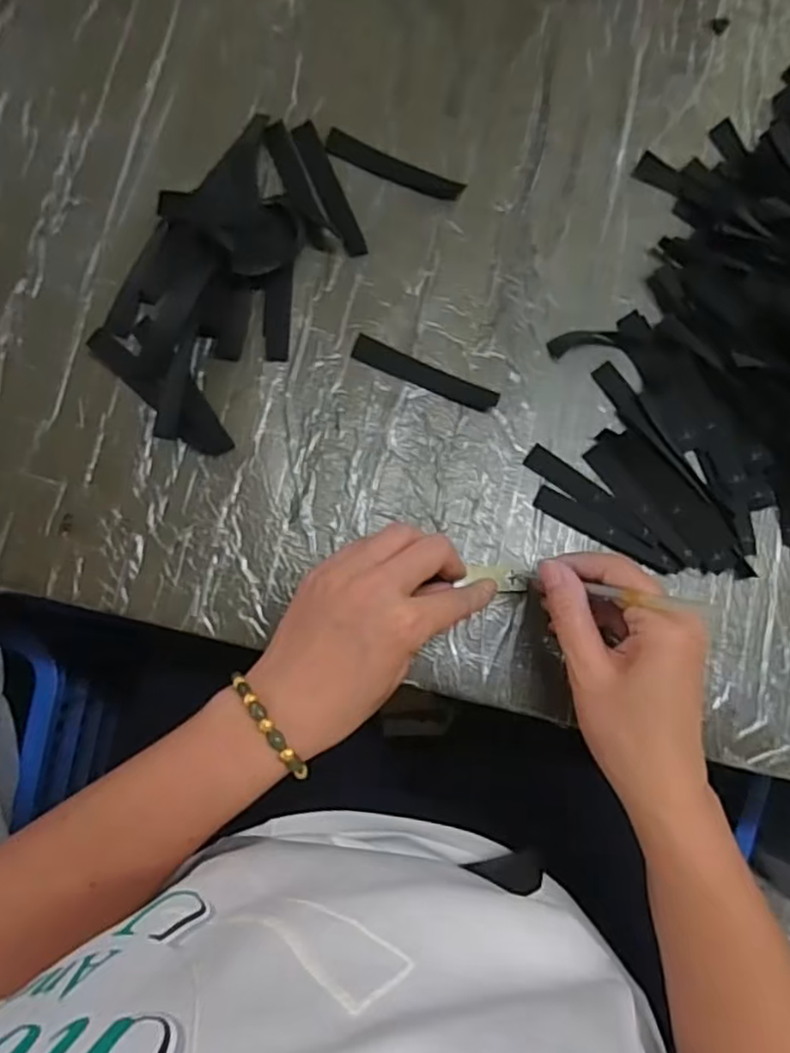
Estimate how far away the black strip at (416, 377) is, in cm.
40.0
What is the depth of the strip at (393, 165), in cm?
41.8
